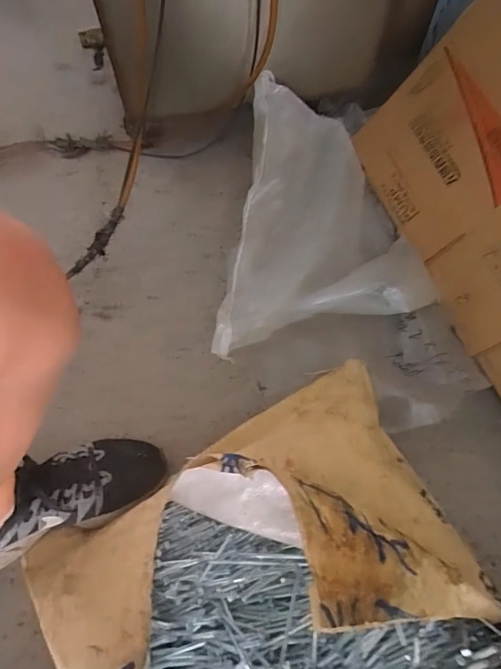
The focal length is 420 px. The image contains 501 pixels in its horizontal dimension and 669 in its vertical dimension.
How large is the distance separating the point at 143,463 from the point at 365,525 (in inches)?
12.58

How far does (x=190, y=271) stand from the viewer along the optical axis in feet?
2.490

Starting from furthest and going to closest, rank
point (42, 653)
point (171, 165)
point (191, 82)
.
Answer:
point (171, 165) > point (191, 82) > point (42, 653)

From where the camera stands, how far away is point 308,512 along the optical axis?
0.346 metres

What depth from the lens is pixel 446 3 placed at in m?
0.858

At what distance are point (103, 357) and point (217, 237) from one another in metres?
0.297

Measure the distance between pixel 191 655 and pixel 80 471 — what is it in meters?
0.247

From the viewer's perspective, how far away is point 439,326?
682mm

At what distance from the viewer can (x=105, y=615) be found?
452mm

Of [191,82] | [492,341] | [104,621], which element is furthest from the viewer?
[191,82]

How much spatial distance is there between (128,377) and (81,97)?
0.736 meters

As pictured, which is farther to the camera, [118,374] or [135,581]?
[118,374]

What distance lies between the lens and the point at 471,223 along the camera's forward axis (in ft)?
2.194

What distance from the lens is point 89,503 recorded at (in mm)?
529

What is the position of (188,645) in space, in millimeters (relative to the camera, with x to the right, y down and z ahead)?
(-62, 309, 420)

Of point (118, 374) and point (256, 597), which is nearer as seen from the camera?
point (256, 597)

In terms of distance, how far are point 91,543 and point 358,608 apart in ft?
1.099

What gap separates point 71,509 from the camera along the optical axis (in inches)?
20.38

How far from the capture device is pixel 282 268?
624 mm

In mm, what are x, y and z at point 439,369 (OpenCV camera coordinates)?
(286, 52, 638)

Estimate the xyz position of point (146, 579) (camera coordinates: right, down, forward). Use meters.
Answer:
(-0.112, 0.262, 0.452)

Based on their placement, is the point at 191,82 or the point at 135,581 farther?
the point at 191,82

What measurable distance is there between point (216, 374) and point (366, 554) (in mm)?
384
